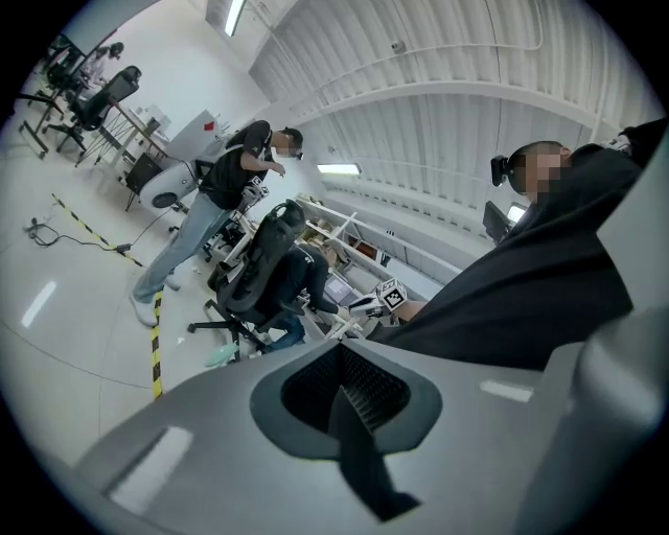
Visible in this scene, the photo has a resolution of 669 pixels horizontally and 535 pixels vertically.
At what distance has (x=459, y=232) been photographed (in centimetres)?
227.3

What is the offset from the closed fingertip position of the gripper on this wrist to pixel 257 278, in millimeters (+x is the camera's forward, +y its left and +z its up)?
(814, 501, -31)

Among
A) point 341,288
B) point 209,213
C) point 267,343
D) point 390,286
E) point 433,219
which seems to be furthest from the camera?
point 433,219

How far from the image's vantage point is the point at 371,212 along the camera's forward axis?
334.0 centimetres

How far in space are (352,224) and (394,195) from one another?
3.632 ft

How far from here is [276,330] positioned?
1.831m

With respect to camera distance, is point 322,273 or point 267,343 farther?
point 267,343

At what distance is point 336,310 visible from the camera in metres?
1.195

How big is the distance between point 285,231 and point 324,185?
4.045m

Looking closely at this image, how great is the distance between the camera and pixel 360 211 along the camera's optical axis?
366.3 cm

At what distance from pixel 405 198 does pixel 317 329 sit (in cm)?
276.5

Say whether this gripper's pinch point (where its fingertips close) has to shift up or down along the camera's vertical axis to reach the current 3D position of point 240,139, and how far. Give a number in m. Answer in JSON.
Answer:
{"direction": "up", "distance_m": 0.882}

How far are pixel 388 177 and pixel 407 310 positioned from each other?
2.937m

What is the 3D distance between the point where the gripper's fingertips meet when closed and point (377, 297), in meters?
0.433

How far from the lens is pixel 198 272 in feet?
4.745

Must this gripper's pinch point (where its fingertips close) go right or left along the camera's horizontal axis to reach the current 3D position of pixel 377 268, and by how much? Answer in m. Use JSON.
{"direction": "right", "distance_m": 0.534}

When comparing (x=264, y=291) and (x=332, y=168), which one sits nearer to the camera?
(x=264, y=291)

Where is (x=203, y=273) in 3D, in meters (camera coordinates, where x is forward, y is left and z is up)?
(1.521, 1.555, -0.096)

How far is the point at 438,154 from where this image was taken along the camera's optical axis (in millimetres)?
1589

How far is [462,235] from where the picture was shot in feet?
7.303

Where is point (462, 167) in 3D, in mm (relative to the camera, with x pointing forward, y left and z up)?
(1485, -1592, 1234)

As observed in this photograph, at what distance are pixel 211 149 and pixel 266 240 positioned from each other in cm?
80.3

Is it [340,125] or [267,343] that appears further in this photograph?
[340,125]

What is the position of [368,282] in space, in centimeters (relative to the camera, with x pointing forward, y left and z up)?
(388.9, -80.3, -44.2)

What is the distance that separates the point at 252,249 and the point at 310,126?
10.886 feet

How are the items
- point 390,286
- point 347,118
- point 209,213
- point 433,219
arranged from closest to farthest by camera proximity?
point 390,286
point 209,213
point 347,118
point 433,219

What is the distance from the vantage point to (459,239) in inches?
87.55
